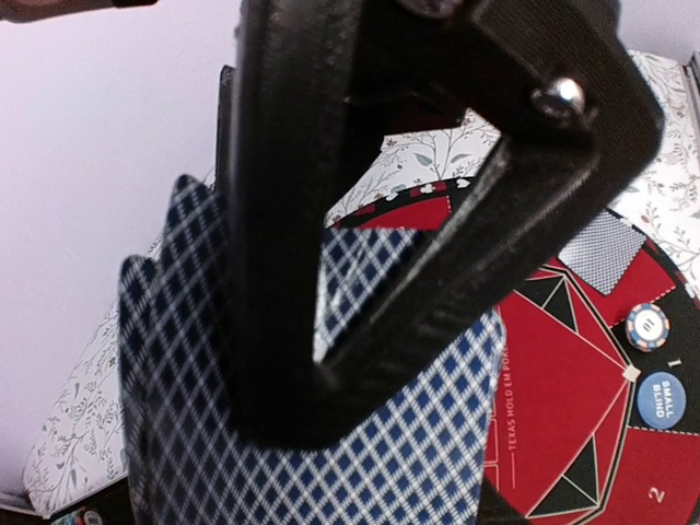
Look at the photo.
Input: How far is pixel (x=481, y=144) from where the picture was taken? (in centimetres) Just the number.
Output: 42.9
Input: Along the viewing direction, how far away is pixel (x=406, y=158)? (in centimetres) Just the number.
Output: 45.8
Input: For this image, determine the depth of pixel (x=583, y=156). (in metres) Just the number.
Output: 0.042
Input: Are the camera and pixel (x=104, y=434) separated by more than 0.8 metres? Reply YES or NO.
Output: NO
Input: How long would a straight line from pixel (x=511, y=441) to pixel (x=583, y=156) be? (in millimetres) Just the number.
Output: 275
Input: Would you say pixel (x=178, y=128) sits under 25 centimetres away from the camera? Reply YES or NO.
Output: NO
